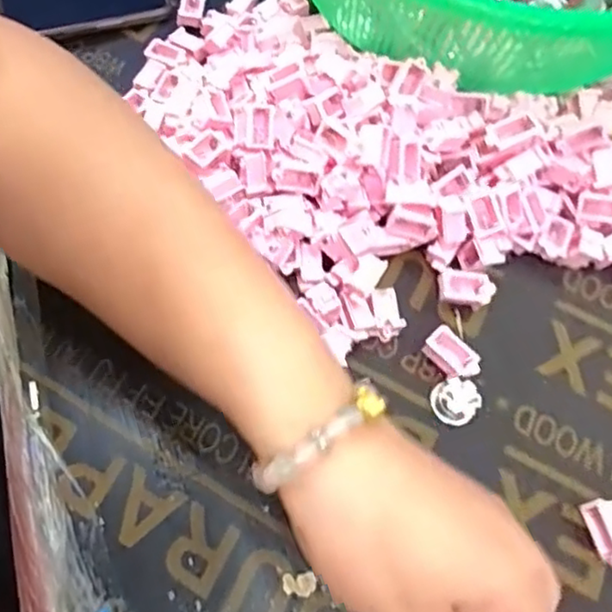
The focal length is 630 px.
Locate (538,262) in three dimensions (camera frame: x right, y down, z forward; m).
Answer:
(0.140, -0.031, 0.428)

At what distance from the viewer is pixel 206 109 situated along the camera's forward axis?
396mm

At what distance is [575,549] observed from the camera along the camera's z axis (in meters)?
0.370

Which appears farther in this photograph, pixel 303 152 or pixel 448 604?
pixel 303 152

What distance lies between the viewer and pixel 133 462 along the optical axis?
344 millimetres

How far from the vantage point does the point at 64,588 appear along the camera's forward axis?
0.316 meters

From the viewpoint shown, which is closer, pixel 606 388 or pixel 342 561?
pixel 342 561

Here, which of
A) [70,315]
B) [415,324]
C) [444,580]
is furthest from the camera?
[415,324]

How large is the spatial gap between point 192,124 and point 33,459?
223 mm

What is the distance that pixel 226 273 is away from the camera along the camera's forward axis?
238mm

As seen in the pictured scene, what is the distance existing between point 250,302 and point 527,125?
9.49 inches

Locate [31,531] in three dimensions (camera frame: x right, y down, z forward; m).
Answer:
(-0.145, 0.116, 0.322)

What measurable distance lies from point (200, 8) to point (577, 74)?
0.884 ft

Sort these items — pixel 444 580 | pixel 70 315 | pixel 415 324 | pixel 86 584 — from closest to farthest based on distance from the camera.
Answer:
pixel 444 580
pixel 86 584
pixel 70 315
pixel 415 324

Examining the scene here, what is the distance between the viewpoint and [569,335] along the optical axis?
0.413 meters

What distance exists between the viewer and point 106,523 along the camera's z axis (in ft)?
1.091

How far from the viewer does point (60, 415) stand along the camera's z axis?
347mm

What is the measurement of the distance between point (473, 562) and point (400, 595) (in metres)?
0.027

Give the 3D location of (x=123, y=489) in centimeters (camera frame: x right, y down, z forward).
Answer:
(-10.1, 9.7, 33.9)

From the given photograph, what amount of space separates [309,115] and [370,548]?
0.247 meters

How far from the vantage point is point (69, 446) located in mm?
340

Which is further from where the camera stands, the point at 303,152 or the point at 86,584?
the point at 303,152
